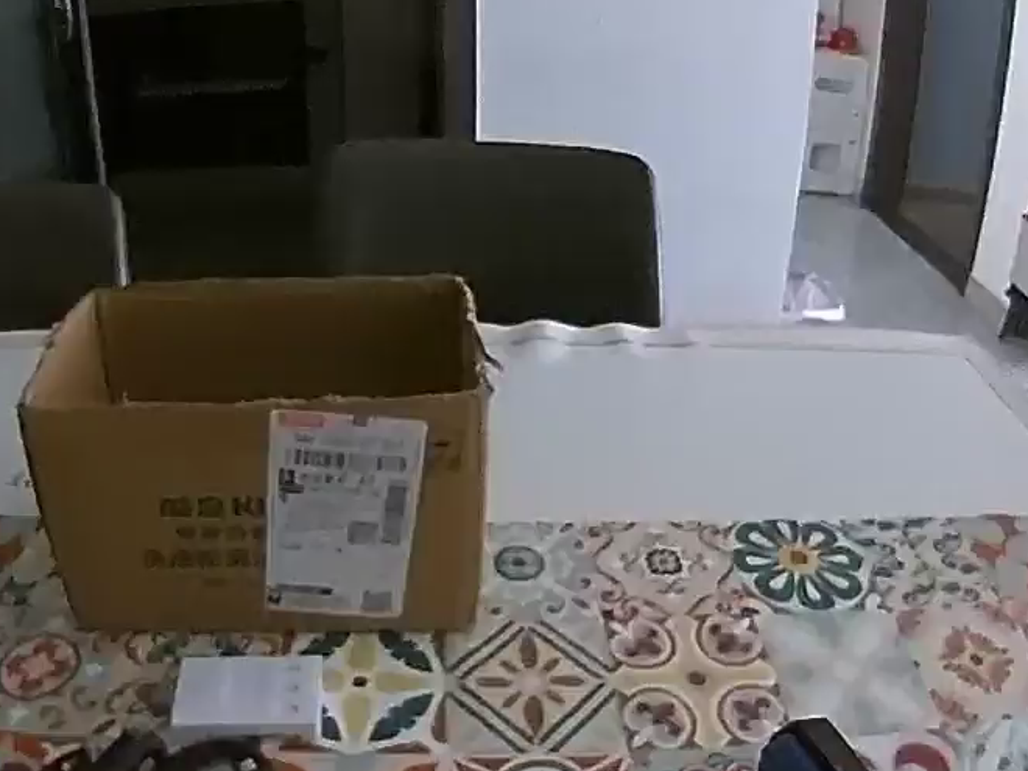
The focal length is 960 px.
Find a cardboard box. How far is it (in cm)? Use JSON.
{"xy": [200, 430], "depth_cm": 44.8}
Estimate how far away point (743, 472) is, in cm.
65.8
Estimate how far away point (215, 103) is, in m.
3.191
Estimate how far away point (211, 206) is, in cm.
327.4
